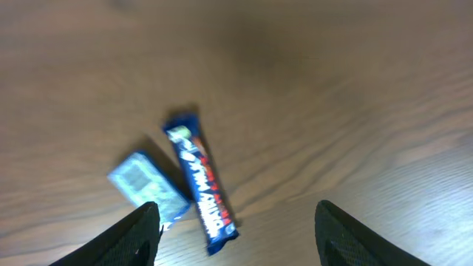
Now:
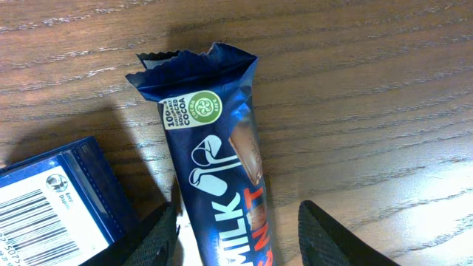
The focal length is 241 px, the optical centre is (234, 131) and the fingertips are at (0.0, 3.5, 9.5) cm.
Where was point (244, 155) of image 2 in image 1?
[199, 146]
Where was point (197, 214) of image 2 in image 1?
[186, 168]
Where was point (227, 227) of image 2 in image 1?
[196, 171]
